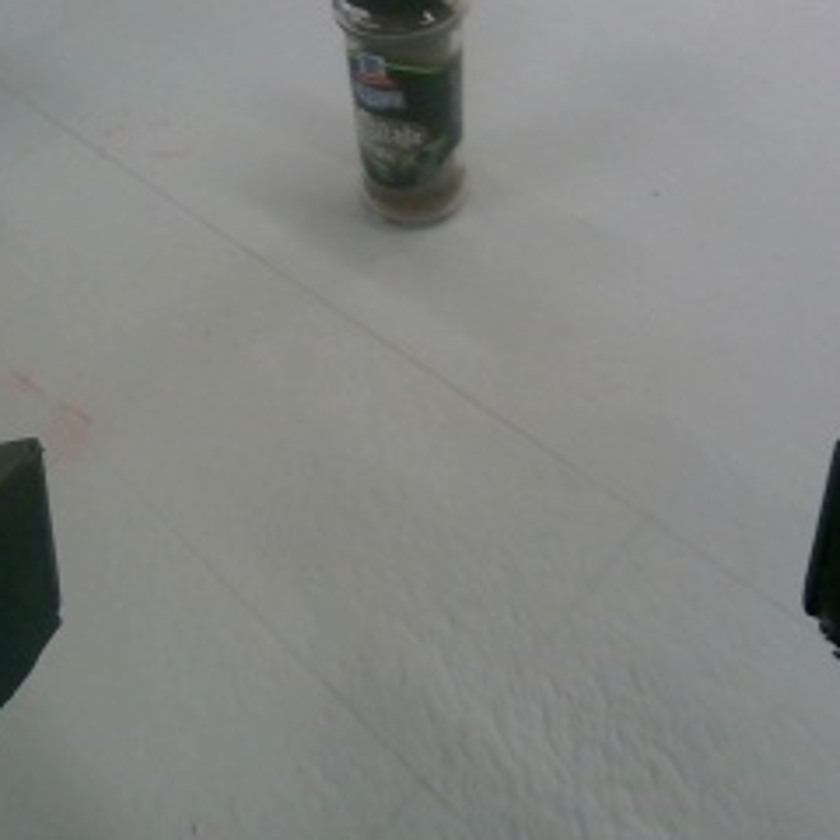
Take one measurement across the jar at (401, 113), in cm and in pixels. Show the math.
Physical span ≈ 3.5 cm
Endpoints: (355, 113), (460, 113)
Span in the image = 460 - 355 = 105 px
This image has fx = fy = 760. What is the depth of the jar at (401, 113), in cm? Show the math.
Distance from the camera = focal length · physical span / span in the image = 760 · 3.5 / 105 = 25.3 cm
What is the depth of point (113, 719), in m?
0.195
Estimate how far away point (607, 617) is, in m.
0.195
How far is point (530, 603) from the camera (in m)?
0.199
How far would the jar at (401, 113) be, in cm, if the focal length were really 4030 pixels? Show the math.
Distance from the camera = focal length · physical span / span in the image = 4030 · 3.5 / 105 = 134.3 cm
